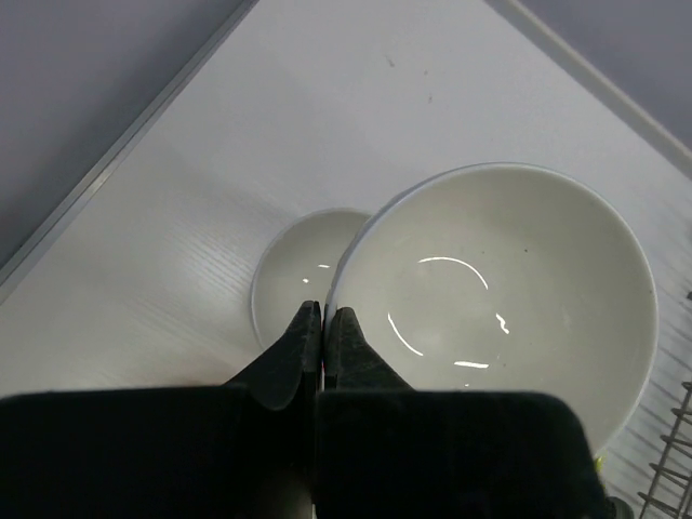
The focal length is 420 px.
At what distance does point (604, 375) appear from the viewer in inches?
6.28

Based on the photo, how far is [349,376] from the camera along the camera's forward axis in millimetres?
82

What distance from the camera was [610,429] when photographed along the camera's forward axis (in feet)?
0.501

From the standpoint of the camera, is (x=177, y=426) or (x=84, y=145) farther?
(x=84, y=145)

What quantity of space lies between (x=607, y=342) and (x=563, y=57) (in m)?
0.434

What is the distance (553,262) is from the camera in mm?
164

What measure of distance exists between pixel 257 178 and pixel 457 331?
249mm

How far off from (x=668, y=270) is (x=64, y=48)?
595 mm

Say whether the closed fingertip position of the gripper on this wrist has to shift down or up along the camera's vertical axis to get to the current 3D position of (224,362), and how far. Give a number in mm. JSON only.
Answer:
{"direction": "down", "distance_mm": 63}

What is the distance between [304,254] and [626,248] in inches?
10.38

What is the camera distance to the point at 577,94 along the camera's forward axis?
0.471 m

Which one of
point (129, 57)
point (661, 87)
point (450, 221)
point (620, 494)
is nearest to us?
point (450, 221)

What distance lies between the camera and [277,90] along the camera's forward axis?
0.382m

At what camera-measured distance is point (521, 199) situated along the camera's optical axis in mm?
149

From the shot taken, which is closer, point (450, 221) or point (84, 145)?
point (450, 221)

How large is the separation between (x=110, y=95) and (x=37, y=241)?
0.417 ft

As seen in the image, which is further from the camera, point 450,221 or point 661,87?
point 661,87

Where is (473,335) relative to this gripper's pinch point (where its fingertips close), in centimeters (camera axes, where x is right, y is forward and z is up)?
(5.9, 3.1, -1.4)

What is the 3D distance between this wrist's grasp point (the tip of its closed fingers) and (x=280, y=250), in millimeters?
225

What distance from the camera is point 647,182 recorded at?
1.580 ft

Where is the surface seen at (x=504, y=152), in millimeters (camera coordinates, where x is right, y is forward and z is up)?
(161, 436, 117)

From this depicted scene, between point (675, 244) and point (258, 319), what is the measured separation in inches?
18.59

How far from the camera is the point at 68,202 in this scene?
13.14 inches

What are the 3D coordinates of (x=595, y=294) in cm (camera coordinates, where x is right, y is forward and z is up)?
(9.4, 16.0, -1.1)

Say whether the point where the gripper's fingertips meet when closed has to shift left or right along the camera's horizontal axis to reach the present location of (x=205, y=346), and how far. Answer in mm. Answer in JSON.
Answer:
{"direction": "left", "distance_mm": 110}

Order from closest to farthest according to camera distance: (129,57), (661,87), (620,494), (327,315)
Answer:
(327,315) → (129,57) → (620,494) → (661,87)

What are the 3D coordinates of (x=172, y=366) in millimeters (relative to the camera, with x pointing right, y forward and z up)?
(-140, 333, -79)
